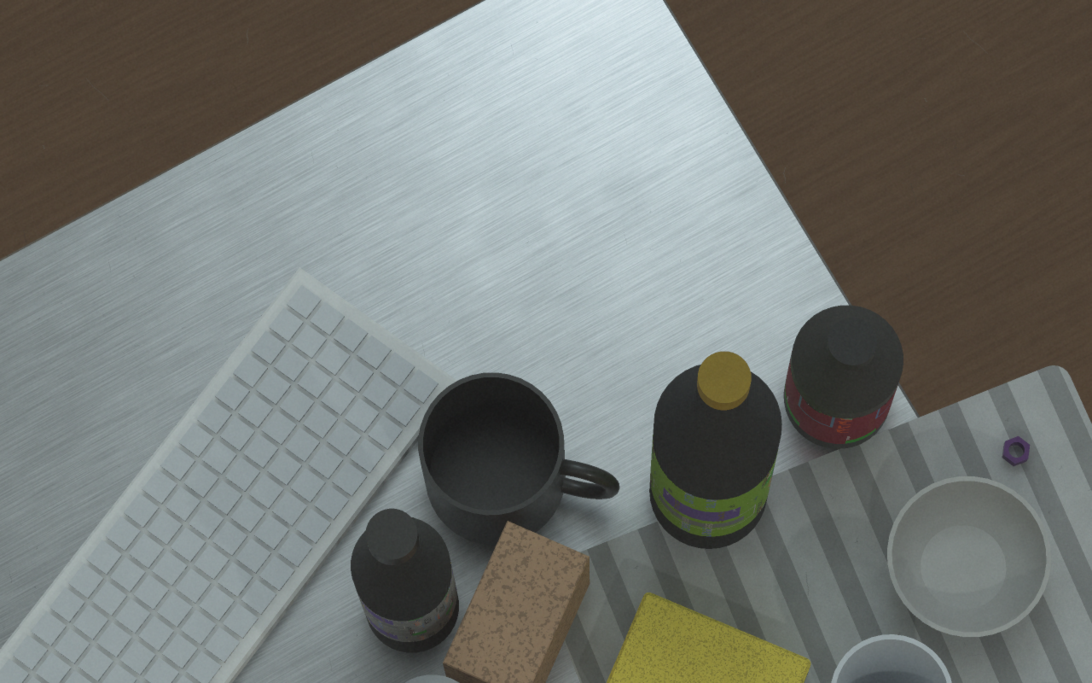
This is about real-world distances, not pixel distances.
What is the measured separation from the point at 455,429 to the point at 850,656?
309mm

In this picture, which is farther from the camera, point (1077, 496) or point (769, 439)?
point (1077, 496)

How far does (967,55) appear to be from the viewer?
324.4 centimetres

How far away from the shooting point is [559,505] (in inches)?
88.62

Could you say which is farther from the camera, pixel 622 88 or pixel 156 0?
pixel 156 0

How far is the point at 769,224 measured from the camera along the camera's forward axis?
2296 mm

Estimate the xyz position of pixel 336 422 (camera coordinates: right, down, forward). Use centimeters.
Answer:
(-13.5, 5.2, 225.3)

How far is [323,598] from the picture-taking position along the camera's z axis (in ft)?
7.342

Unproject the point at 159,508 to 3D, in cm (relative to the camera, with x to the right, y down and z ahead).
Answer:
(-24.7, 10.7, 224.0)

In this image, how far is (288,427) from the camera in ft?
7.379

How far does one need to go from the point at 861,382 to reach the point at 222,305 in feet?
1.414

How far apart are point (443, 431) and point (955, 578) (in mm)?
341

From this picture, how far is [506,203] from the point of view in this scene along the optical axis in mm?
2303

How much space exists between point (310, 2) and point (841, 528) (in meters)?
1.185

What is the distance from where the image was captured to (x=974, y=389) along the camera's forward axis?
10.381 feet

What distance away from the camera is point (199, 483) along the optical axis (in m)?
2.241

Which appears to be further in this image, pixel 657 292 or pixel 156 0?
pixel 156 0
